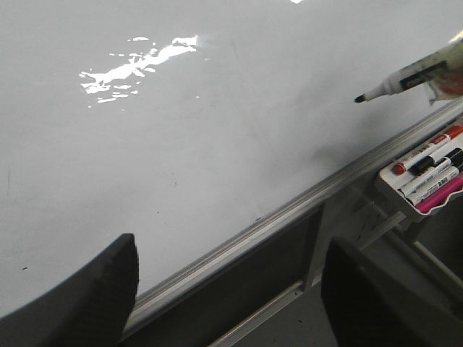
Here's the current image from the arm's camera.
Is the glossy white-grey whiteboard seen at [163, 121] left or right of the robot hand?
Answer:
left
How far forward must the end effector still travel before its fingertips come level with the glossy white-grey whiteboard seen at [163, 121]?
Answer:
16.7 centimeters
